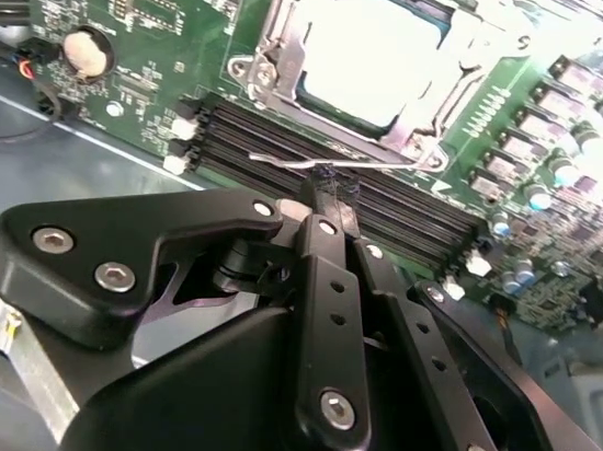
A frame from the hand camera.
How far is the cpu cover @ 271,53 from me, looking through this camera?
0.172m
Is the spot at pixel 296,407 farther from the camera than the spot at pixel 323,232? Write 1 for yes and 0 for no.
0
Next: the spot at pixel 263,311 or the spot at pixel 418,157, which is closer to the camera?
the spot at pixel 263,311
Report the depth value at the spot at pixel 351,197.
0.154m
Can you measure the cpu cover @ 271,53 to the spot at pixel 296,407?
0.146m
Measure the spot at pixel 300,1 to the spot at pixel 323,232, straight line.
0.093m
